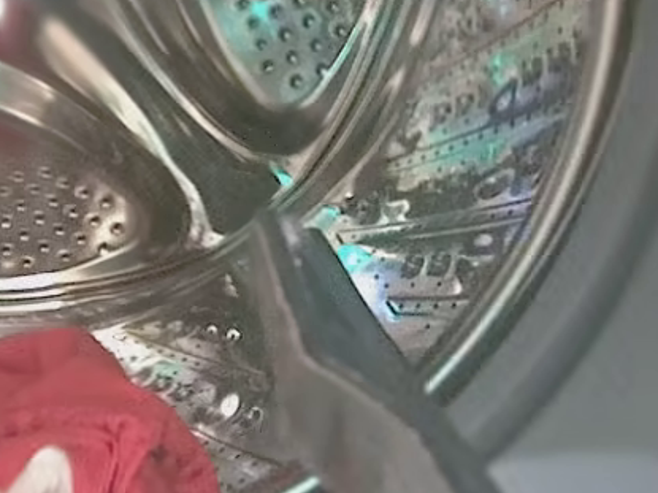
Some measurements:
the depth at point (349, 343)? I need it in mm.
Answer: The z-distance from the camera to point (349, 343) is 91 millimetres.
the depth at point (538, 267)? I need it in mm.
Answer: The z-distance from the camera to point (538, 267) is 202 millimetres.
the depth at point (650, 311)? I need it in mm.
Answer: The z-distance from the camera to point (650, 311) is 172 millimetres.
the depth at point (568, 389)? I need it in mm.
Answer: The z-distance from the camera to point (568, 389) is 188 millimetres.
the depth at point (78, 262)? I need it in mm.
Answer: The z-distance from the camera to point (78, 262) is 502 millimetres.
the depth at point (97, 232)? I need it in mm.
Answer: The z-distance from the camera to point (97, 232) is 498 millimetres.
